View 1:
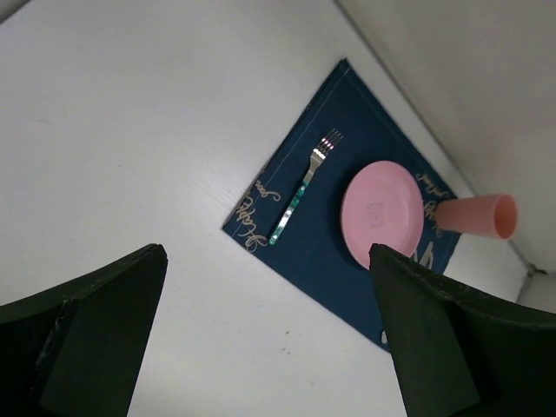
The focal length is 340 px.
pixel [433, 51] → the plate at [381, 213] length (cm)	29.0
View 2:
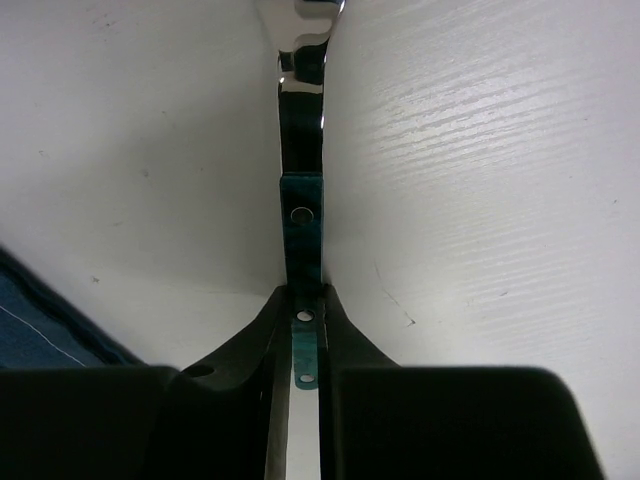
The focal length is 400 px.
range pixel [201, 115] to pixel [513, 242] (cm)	11.1
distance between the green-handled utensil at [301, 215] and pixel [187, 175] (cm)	3.7
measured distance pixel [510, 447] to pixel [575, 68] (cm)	10.7
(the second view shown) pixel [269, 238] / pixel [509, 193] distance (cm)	8.0
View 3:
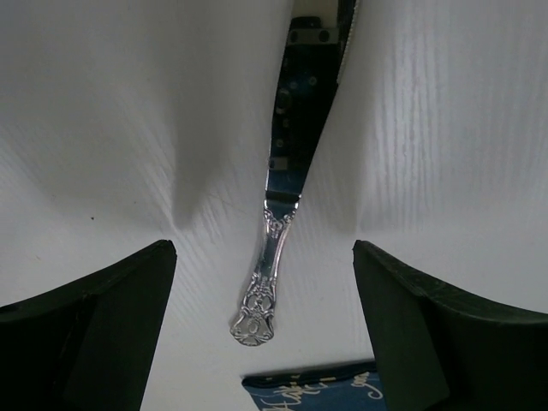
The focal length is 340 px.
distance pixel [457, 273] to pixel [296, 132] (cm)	11.3
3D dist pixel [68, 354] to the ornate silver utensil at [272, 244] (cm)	9.6
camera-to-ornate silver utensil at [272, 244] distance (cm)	15.8
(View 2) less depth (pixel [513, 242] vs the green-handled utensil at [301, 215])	green-handled utensil at [301, 215]
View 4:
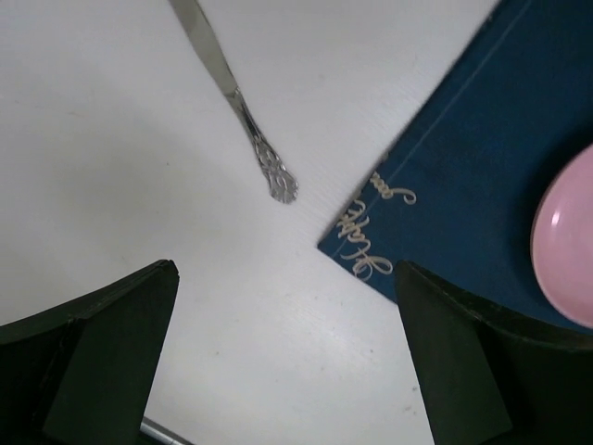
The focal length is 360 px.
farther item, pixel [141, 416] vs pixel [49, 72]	pixel [49, 72]
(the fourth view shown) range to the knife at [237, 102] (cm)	31.8
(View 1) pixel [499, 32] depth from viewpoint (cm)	49.3
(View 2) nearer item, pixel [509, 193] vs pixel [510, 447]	pixel [510, 447]
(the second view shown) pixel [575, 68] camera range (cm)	10.1
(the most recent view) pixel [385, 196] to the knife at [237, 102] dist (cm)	15.8
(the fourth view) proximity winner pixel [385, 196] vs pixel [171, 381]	pixel [385, 196]
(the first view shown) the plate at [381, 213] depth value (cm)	63.0
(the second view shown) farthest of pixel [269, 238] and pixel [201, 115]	pixel [269, 238]
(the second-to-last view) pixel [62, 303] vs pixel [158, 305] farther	pixel [158, 305]
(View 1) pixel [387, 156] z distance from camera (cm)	64.0
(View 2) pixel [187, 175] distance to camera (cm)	11.9
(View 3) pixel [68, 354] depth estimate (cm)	7.4
